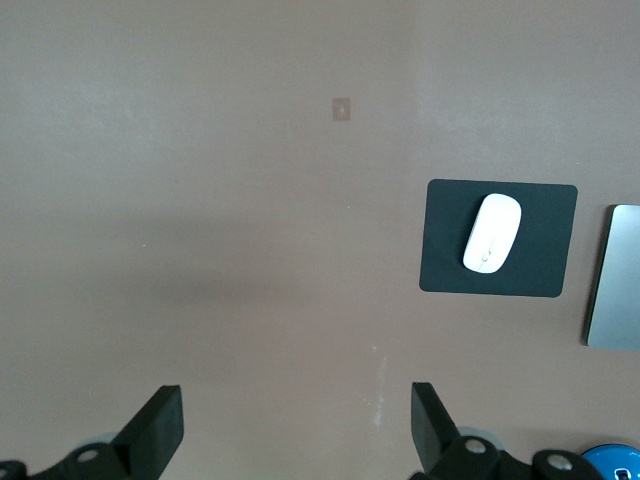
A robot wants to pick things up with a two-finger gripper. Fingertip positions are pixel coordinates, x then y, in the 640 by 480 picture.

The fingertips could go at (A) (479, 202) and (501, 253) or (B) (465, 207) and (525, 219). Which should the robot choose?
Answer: B

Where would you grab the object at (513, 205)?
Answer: [[462, 223], [518, 233]]

